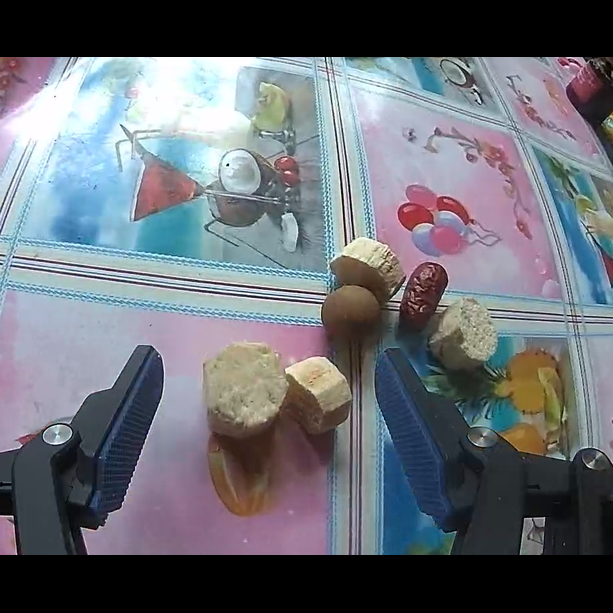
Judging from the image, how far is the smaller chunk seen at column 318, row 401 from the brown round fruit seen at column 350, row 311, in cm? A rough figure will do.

4

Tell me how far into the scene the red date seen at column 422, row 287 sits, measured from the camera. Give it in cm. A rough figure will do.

17

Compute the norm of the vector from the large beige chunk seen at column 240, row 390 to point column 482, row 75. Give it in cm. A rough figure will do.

32

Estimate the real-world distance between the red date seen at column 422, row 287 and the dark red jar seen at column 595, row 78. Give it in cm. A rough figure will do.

36

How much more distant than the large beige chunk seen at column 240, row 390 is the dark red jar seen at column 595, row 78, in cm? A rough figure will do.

18

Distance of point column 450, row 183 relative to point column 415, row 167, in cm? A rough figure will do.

2

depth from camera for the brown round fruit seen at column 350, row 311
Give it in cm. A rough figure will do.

15

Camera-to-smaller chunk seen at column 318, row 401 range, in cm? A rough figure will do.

13

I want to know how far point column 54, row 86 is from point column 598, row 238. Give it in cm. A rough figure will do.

37

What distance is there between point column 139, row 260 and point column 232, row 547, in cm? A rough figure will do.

11

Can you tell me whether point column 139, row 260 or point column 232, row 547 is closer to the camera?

point column 232, row 547

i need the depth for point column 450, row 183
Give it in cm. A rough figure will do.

21

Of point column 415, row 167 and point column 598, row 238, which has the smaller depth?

point column 415, row 167

